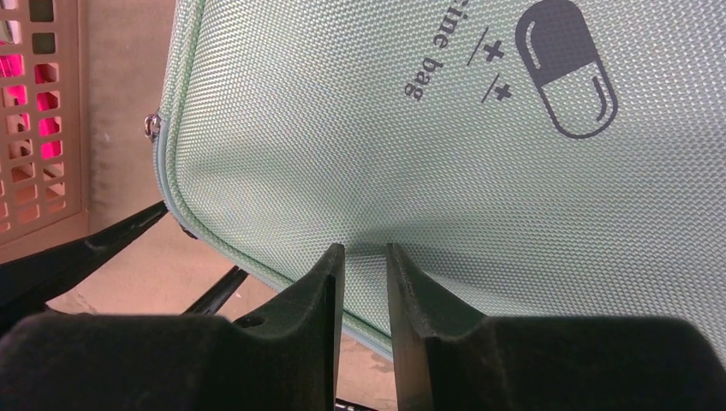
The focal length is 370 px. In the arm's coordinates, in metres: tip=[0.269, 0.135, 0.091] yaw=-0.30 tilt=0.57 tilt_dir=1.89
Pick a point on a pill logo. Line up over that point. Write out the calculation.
Pill logo: at (553, 38)
Spot straight below the gripper: (365, 249)
Offset right in the picture ≈ 0.055 m
Offset up in the picture ≈ 0.078 m
Picture right, in the arm's axes = (cos(yaw), sin(yaw)) = (cos(-0.30), sin(-0.30)) = (0.955, -0.296)
Picture up, in the arm's axes = (-sin(yaw), cos(yaw)) = (0.296, 0.955)
Move = offset right * picture right + offset up * picture up = 0.055 * (0.955, -0.296) + 0.078 * (0.296, 0.955) = (0.076, 0.058) m
New position = tip + move = (0.269, 0.135) + (0.076, 0.058) = (0.345, 0.193) m
Length of the move = sqrt(0.076^2 + 0.058^2) = 0.096 m
Lined up before moving (within 0.02 m)? 0.096 >= 0.02, so no
